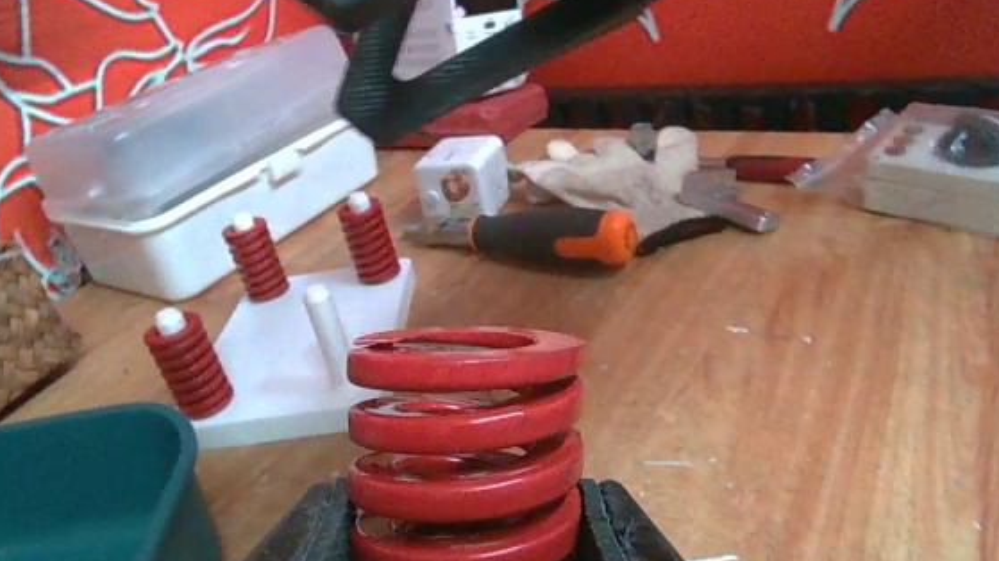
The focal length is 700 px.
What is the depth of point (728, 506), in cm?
27.3
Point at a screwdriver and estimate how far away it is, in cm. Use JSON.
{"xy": [547, 234], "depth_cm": 45.5}
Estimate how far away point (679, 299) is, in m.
0.41
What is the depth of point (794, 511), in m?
0.26
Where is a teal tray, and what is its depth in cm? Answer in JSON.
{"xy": [50, 547], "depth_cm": 32.0}
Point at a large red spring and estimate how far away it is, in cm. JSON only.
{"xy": [463, 488], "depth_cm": 7.7}
